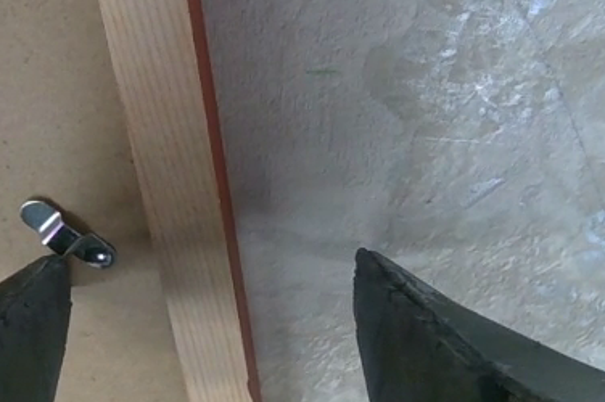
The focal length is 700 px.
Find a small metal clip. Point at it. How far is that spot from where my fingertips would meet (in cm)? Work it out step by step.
Where the fingertips would meet: at (206, 272), depth: about 14.8 cm
Small metal clip: at (86, 246), depth: about 15.6 cm
Forward = object depth - fingertip depth = 15.6 - 14.8 = 0.8 cm
Right of the fingertips: about -2.7 cm
Down from the fingertips: about -0.4 cm
Distance = sqrt(forward^2 + right^2 + down^2) = sqrt(0.8^2 + (-2.7)^2 + (-0.4)^2) = 2.8 cm
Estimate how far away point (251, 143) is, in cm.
14.4
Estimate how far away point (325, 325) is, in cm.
16.6
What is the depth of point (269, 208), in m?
0.151
